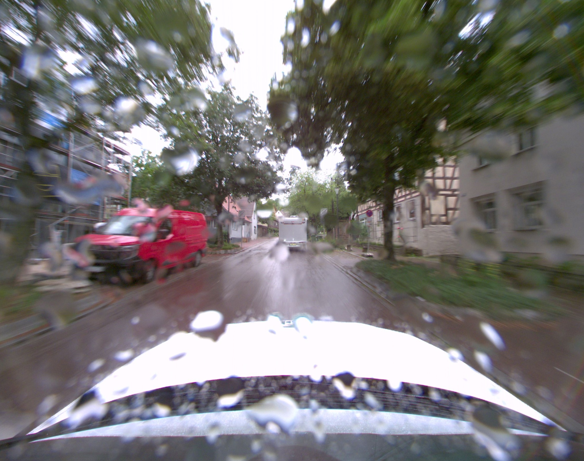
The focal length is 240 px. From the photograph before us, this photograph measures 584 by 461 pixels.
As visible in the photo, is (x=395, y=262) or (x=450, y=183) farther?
(x=450, y=183)

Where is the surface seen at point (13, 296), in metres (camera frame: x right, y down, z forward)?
(-5.19, 1.22, 4.35)

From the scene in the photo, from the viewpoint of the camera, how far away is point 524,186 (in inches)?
321

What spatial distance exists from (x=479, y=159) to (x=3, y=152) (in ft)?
50.2

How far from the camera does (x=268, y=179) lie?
48.0ft

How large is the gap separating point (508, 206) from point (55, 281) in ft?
44.2

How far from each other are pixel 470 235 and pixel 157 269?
12311 mm

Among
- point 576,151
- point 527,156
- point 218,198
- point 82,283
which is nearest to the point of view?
point 82,283

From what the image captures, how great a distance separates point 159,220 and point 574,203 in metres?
12.3

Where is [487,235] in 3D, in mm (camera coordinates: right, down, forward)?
(7641, 187, 9505)

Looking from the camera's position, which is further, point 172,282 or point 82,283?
point 172,282

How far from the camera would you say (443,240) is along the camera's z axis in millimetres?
13954

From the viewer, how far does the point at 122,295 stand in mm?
5823

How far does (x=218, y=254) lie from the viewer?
1566 centimetres

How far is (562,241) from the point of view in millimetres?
7042

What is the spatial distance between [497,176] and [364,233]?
13.1 metres

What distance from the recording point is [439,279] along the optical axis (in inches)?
213

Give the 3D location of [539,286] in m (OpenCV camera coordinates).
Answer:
(6.14, 1.38, 6.07)

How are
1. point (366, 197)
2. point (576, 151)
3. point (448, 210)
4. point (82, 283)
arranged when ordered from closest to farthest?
1. point (82, 283)
2. point (576, 151)
3. point (366, 197)
4. point (448, 210)

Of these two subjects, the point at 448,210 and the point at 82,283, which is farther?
the point at 448,210

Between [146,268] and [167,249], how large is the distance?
3.80 ft

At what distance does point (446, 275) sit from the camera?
557 cm

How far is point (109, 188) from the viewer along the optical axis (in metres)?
18.3
